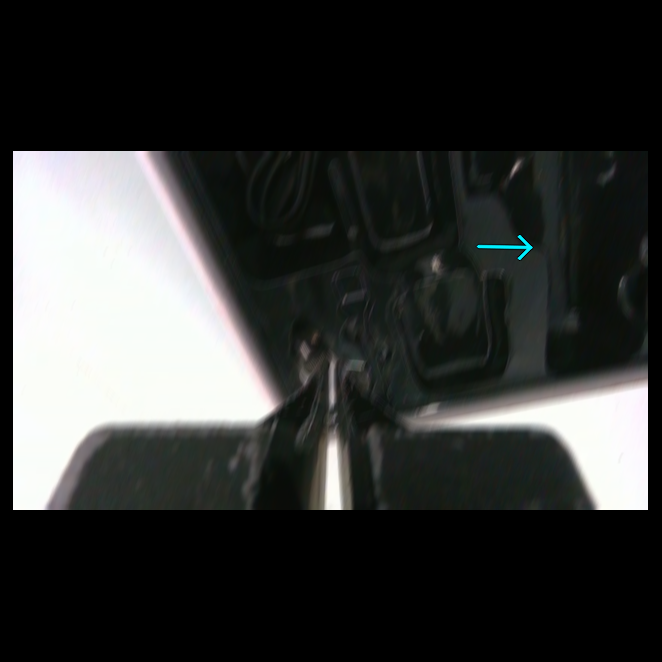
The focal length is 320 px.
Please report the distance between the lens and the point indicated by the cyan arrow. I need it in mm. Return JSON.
{"result_mm": 143}
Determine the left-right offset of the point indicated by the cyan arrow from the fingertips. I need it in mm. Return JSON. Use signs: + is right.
{"right_mm": 88}
